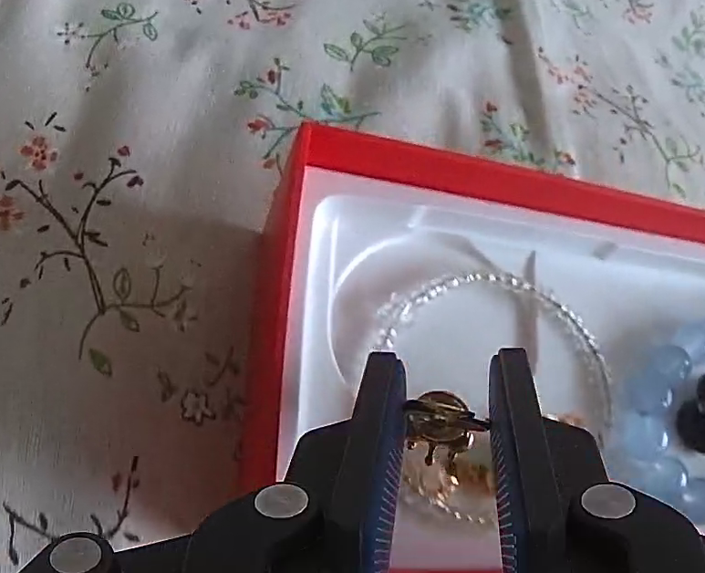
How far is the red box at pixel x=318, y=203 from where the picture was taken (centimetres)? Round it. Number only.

16

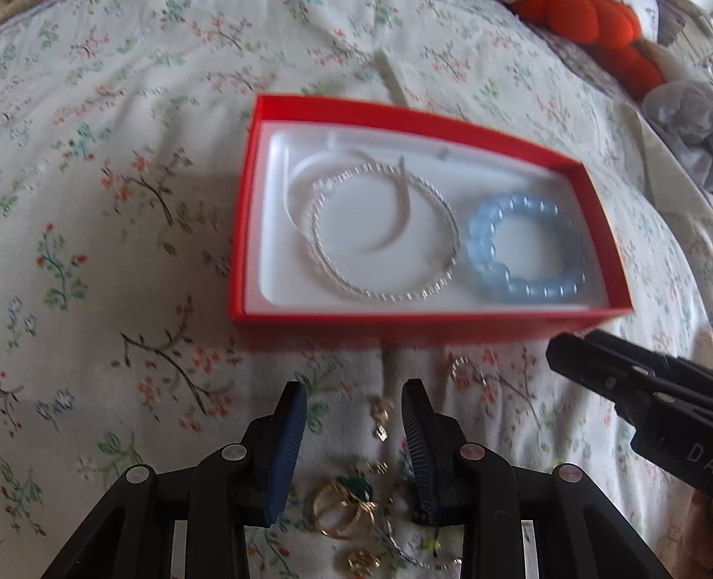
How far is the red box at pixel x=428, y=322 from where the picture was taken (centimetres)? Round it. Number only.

11

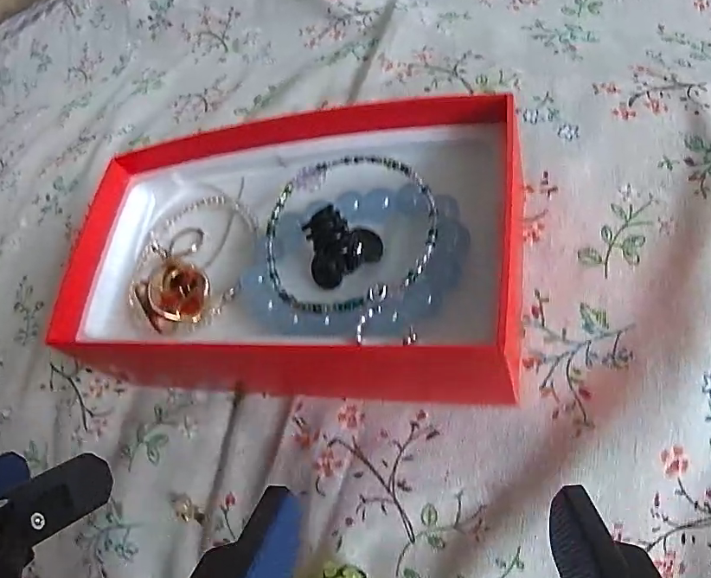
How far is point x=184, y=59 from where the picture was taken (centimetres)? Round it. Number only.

38

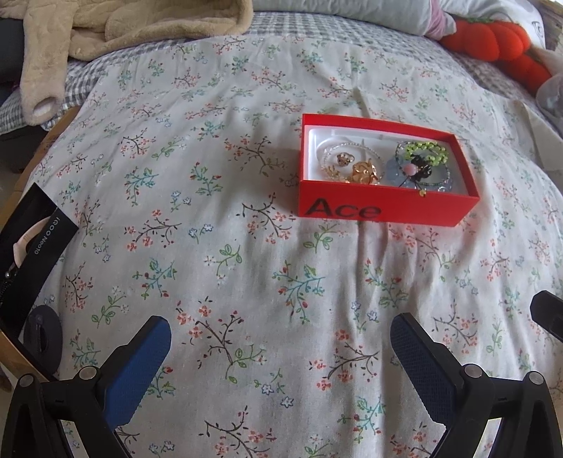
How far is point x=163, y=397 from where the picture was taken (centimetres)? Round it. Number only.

17

